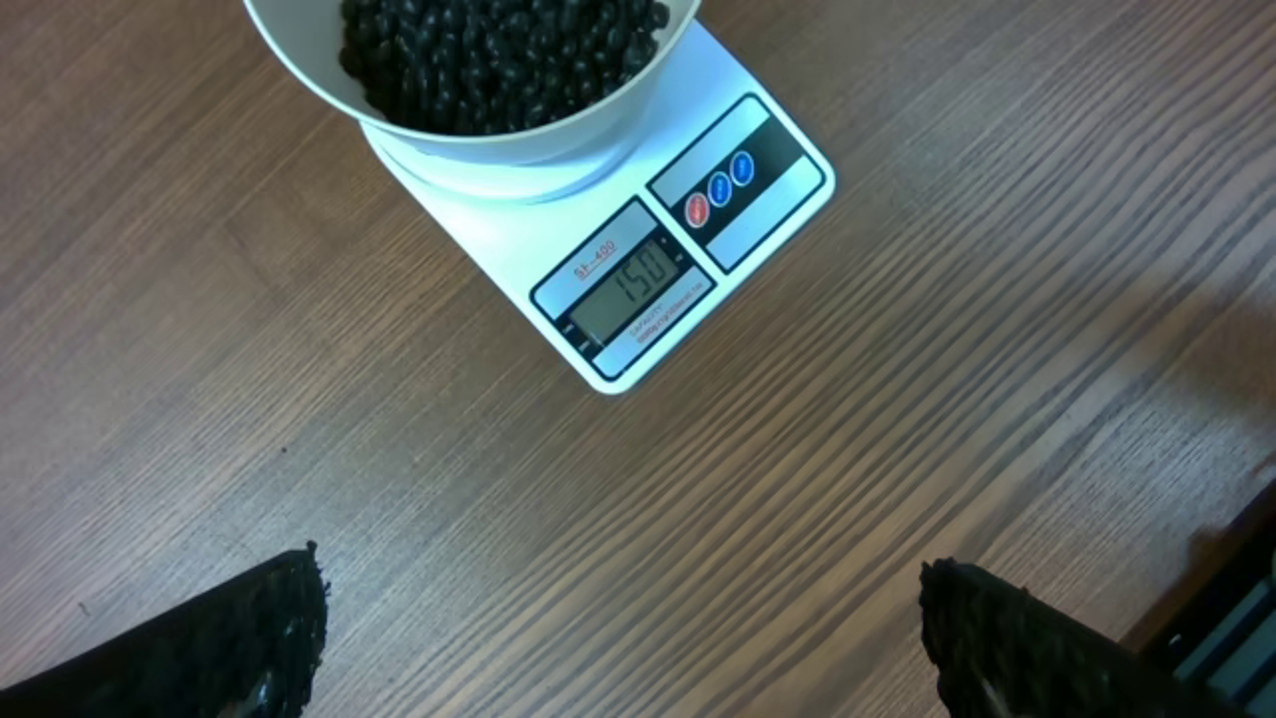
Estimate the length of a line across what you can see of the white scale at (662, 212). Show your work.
True size ~ 15.1 cm
Opposite edges: (483, 270), (722, 47)
Size in the image = sqrt((722 - 483)**2 + (270 - 47)**2) = 327 px
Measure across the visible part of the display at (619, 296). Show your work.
True size ~ 5.1 cm
Opposite edges: (584, 330), (665, 254)
Size in the image = sqrt((665 - 584)**2 + (330 - 254)**2) = 111 px
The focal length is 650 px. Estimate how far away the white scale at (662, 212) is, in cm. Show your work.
Distance from the camera = focal length * true size / size in the image = 650 * 15.1 / 327 = 30.0 cm
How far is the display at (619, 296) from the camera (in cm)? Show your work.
Distance from the camera = focal length * true size / size in the image = 650 * 5.1 / 111 = 29.9 cm
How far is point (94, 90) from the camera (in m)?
0.31
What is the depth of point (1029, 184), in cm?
32.1
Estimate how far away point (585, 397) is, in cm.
30.8
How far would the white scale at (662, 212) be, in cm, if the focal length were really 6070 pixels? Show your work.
Distance from the camera = focal length * true size / size in the image = 6070 * 15.1 / 327 = 280.3 cm
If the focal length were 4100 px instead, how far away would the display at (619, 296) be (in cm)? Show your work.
Distance from the camera = focal length * true size / size in the image = 4100 * 5.1 / 111 = 188.4 cm
